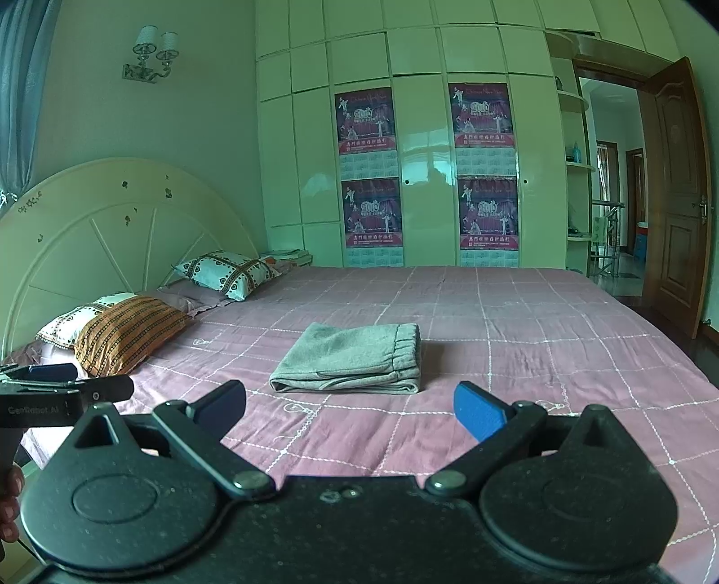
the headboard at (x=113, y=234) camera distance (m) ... 1.17
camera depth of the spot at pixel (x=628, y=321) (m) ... 0.74
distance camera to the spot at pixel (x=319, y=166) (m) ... 2.16
